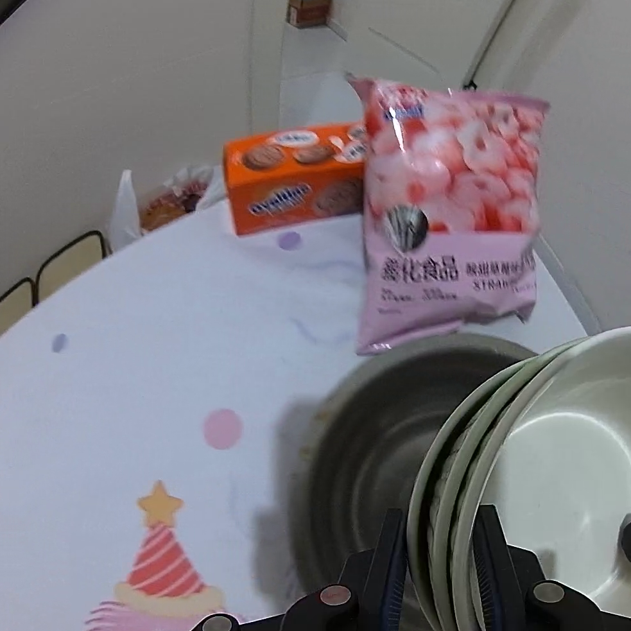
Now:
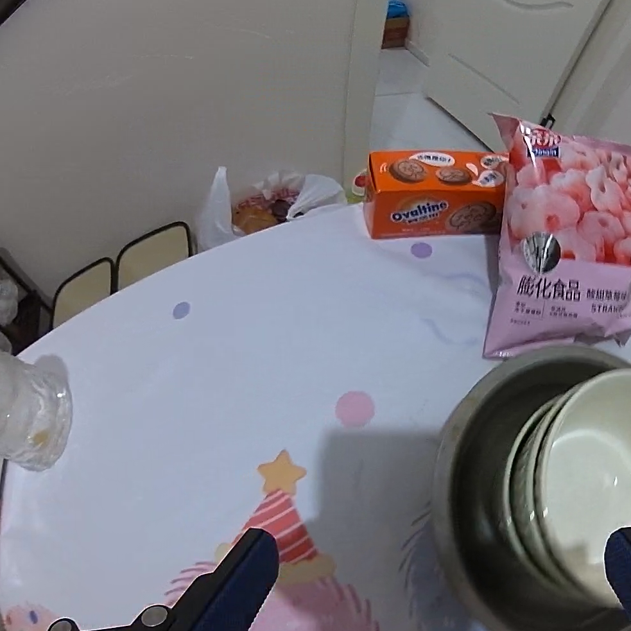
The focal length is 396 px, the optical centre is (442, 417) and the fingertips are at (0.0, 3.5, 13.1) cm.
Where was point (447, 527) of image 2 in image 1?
[307, 557]
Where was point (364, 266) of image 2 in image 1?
[229, 268]
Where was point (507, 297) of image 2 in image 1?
[374, 284]
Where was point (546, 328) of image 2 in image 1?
[422, 314]
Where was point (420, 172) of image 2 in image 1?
[277, 157]
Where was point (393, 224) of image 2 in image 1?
[255, 217]
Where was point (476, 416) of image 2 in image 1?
[331, 430]
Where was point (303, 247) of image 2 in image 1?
[168, 257]
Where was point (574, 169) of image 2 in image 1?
[442, 127]
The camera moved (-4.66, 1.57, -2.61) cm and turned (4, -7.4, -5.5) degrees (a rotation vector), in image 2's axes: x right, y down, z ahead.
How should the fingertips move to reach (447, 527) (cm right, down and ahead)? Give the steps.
Match in image 1: (307, 557)
Lens distortion: too large to triangulate
Estimated depth ≈ 18.6 cm
Right of the camera = (x - centre x) · depth / focal length = (447 - 442) · 18.6 / 396 = 0.2 cm
Down from the camera = (y - centre y) · depth / focal length = (527 - 417) · 18.6 / 396 = 5.2 cm
Offset = (right, down, depth) - fingertips = (0.2, 5.2, 18.6) - (0.0, 3.5, 13.1) = (0.2, 1.7, 5.5) cm
Would closing now pinch that exact spot? no
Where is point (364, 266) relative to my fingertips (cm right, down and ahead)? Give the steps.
Match in image 1: (229, 268)
Lens distortion: too large to triangulate
Estimated depth ≈ 27.5 cm
Right of the camera ≈ -5.8 cm
Down from the camera ≈ -11.3 cm
Offset = (right, down, depth) - fingertips = (-5.8, -11.3, 27.5) - (0.0, 3.5, 13.1) = (-5.8, -14.8, 14.4) cm
Would closing now pinch that exact spot? no
